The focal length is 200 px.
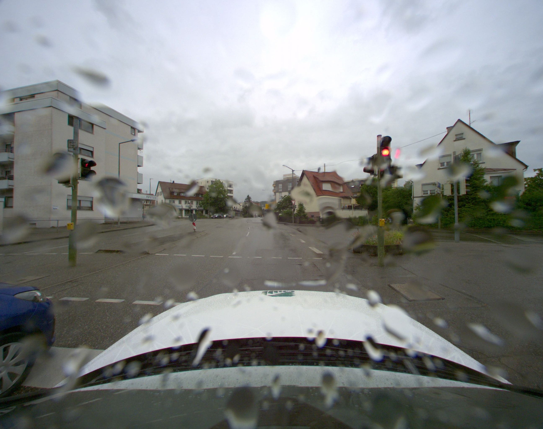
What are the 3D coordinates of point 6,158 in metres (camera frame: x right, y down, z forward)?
(-27.23, -5.53, 20.57)

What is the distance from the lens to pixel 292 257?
23.0 ft

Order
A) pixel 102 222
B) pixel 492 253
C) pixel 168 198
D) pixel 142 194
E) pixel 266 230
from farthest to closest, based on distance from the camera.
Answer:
pixel 168 198, pixel 142 194, pixel 102 222, pixel 266 230, pixel 492 253

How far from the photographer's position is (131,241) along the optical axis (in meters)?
10.7

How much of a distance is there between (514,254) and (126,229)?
79.9 feet

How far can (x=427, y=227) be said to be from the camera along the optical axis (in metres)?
20.2

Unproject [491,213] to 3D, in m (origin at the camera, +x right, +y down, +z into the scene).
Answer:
(18.42, 0.00, 17.33)

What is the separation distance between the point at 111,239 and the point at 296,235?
36.3ft

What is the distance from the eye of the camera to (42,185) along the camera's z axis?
2016 cm

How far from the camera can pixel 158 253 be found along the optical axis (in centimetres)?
778

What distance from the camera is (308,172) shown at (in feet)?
117

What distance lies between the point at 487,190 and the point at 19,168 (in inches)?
1786

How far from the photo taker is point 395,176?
5.27 m

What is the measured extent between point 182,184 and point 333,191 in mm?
63515

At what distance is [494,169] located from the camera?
18992mm

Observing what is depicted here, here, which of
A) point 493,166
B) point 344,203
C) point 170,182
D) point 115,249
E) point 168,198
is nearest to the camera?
point 115,249

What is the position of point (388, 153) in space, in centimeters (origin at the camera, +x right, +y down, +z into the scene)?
(292, -152, 527)

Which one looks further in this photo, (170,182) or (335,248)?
(170,182)

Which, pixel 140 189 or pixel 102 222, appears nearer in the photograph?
pixel 102 222

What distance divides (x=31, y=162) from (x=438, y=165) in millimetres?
42403

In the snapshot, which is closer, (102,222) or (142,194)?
(102,222)

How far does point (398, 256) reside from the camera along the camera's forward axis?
6.43 metres

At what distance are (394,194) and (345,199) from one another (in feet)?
25.7
